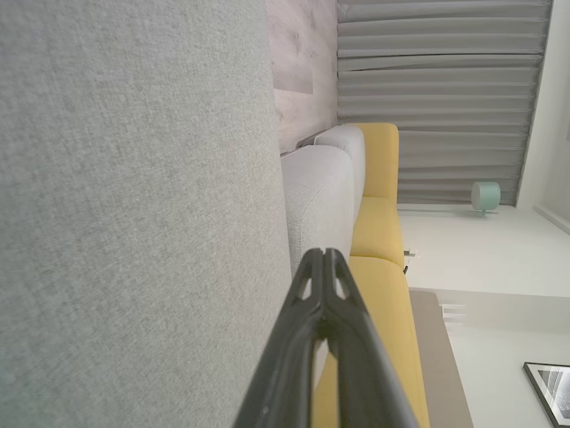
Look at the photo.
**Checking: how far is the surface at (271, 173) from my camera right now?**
About 0.330 m.

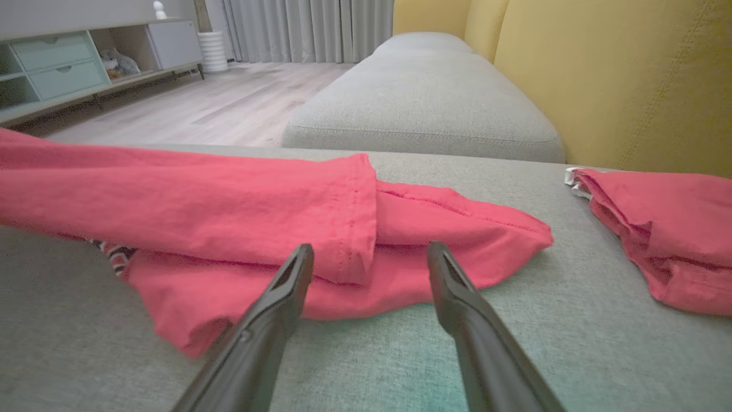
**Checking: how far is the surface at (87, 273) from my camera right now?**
About 0.169 m.

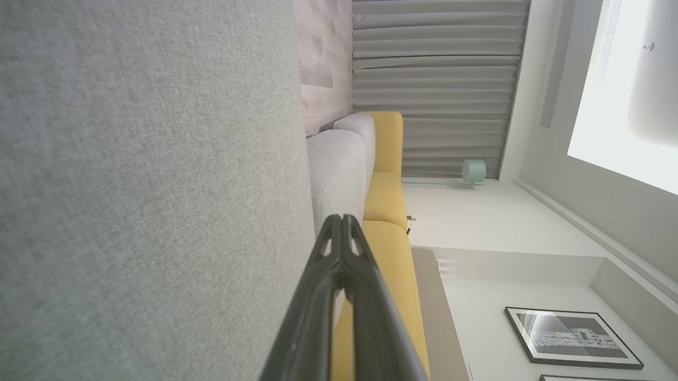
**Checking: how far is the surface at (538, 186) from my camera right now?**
About 3.060 m.

